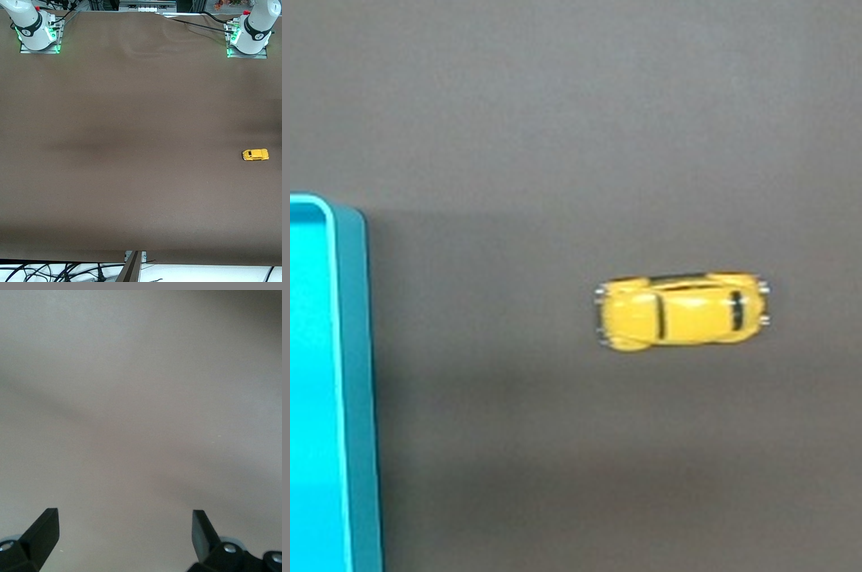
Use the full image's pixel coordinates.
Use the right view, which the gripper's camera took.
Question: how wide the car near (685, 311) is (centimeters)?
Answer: ~4.4 centimeters.

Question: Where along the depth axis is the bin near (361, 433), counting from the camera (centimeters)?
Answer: ~55.7 centimeters.

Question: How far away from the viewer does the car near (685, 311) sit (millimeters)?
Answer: ~557 millimeters.

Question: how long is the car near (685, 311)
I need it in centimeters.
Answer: ~11.3 centimeters.

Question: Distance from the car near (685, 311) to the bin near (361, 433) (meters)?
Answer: ~0.221 meters.

